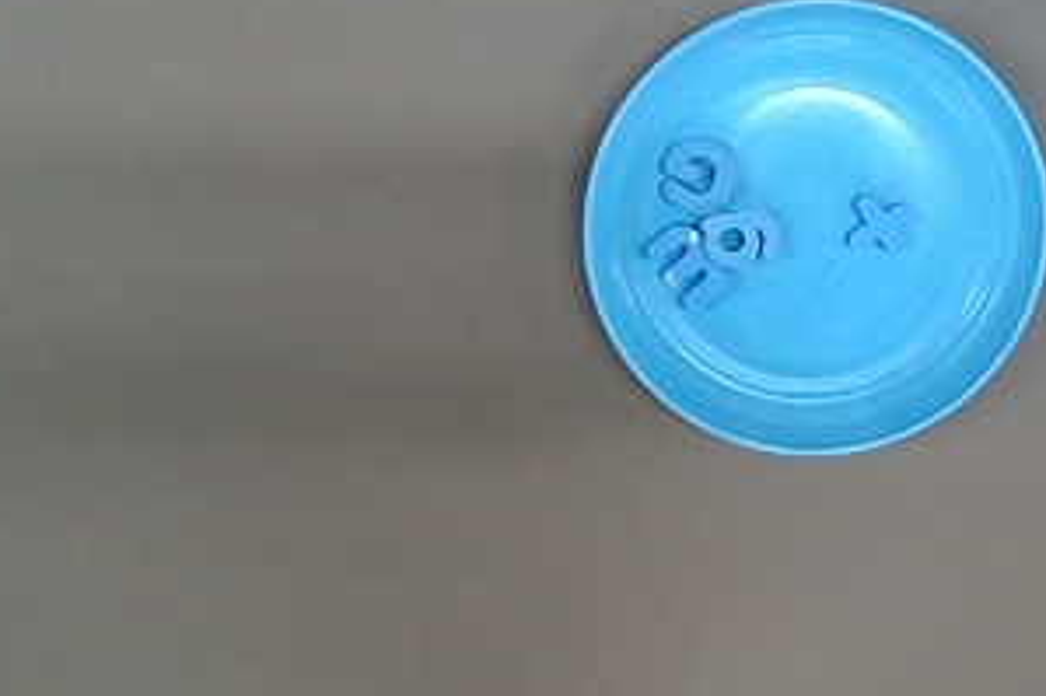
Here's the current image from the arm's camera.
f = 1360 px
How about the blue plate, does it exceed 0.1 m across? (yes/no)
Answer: Yes
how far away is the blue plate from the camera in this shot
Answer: ~0.592 m
